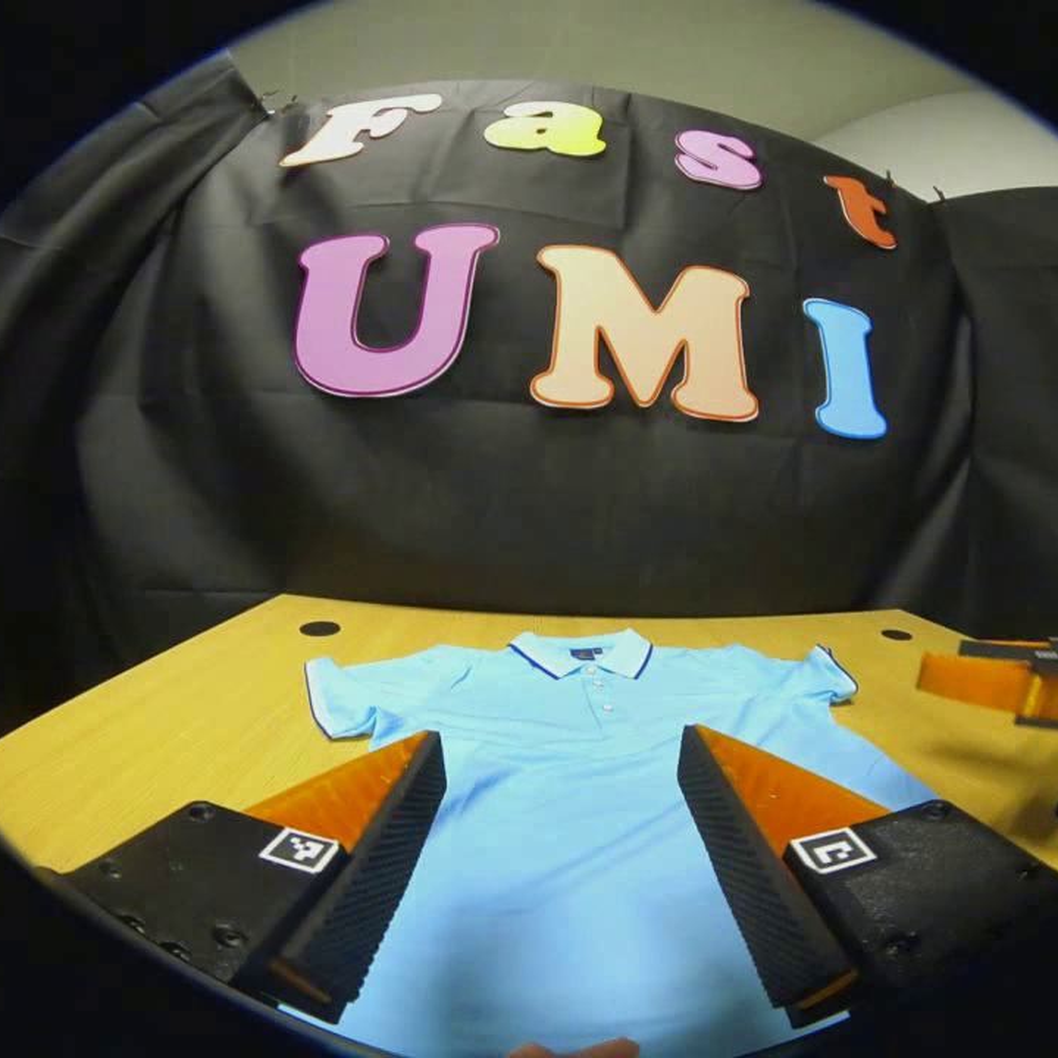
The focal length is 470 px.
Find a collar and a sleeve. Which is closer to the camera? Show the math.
Collar: pixel (623, 656), depth: about 49.0 cm
Sleeve: pixel (363, 695), depth: about 35.6 cm
Depths: 35.6 < 49.0
Closer to the camera: sleeve
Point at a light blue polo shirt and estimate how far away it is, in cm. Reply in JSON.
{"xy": [572, 850], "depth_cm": 19.3}
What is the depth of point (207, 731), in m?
0.24
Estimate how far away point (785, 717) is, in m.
0.34
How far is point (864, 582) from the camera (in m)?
0.70
